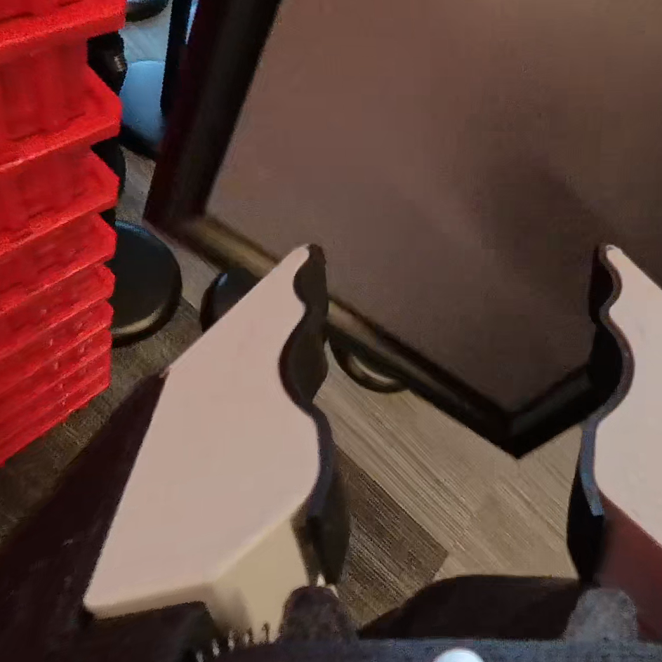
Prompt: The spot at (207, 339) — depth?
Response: 10.7 centimetres

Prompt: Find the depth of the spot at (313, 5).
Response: 19.5 centimetres

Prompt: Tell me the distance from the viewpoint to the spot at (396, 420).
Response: 120.8 centimetres

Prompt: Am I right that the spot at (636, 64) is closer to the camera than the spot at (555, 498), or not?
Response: yep

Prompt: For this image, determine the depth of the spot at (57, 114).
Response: 37.6 centimetres

